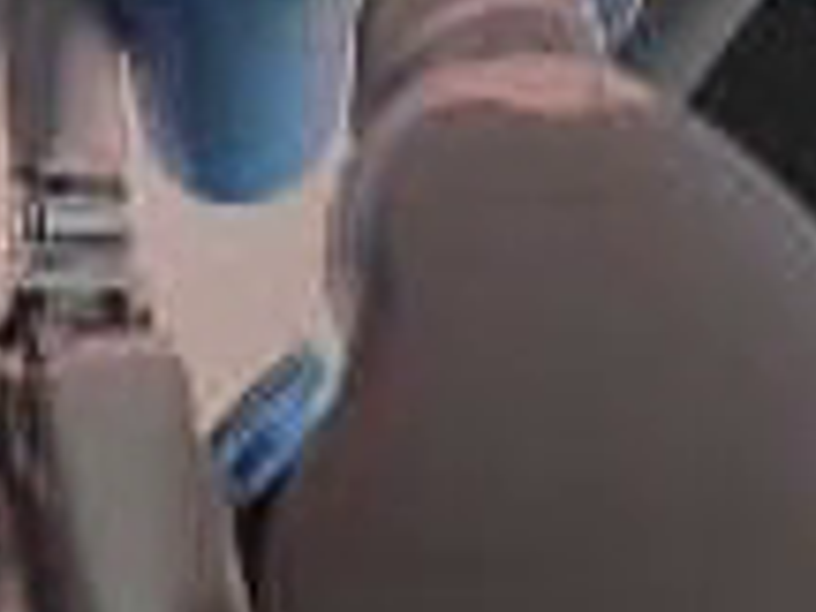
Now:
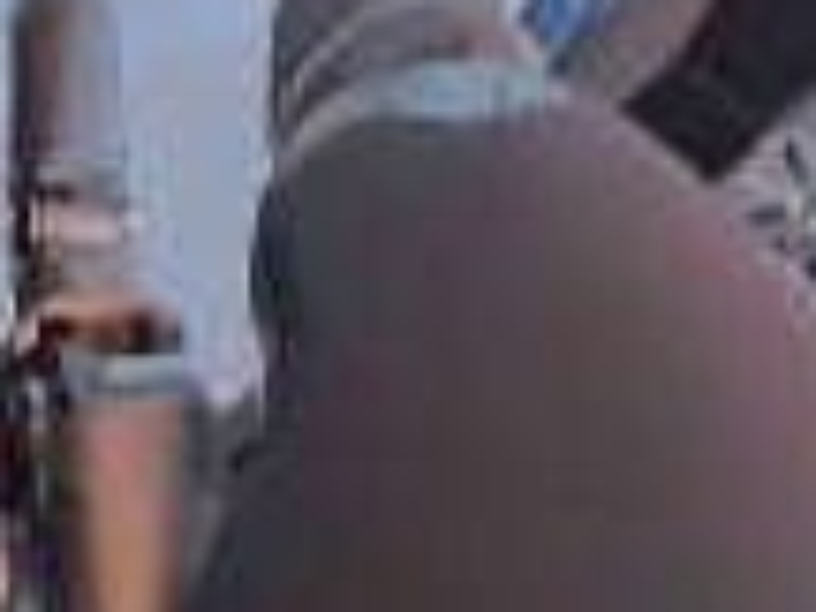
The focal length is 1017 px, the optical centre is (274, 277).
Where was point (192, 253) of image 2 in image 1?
hidden
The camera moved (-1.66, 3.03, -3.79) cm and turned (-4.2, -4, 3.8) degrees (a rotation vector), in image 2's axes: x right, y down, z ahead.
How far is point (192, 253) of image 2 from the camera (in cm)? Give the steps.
In image 1: hidden, so can't triangulate
Estimated depth ≈ 29.3 cm
